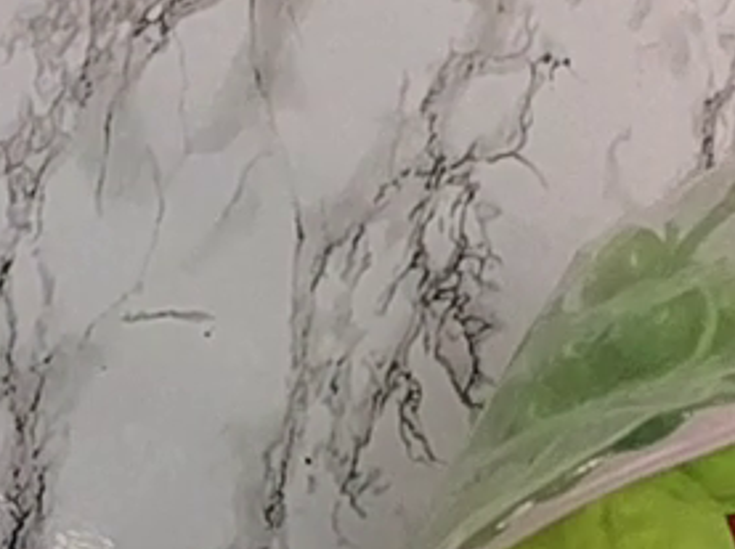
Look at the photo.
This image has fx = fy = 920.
[request] Find out if pixel (165, 545) is farther than 4 inches from the camera
[reply] yes
[request] Does pixel (314, 46) appear closer to the camera than pixel (205, 470) in this picture?
[reply] no
[request] How far apart are pixel (139, 115) and pixel (205, 470) in real space, point to point? A rough figure will do.
[reply] 4 inches
[request] Please report the distance between the lens and pixel (248, 436). A rough figure will do.
[reply] 11 inches
[request] distance from camera to pixel (139, 115)? A rough figure will do.
[reply] 11 inches
[request] For this image, is pixel (35, 104) less than 20 inches away from the camera?
[reply] yes
[request] Compute the norm of the vector from pixel (189, 3) to pixel (165, 545). A rough figure will do.
[reply] 7 inches
